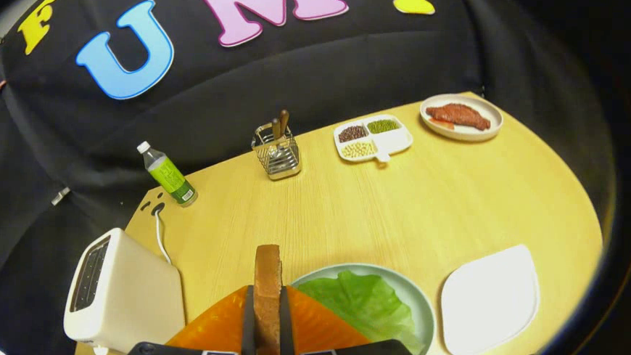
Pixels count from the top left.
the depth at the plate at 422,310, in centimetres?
approximately 20.5 centimetres
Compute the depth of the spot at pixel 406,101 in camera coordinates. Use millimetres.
approximately 647 millimetres
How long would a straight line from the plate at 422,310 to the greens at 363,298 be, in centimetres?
approximately 7.4 centimetres
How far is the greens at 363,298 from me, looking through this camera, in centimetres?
approximately 22.8 centimetres
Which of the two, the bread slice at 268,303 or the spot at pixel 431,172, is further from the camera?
the spot at pixel 431,172
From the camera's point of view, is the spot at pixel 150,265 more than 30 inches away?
no
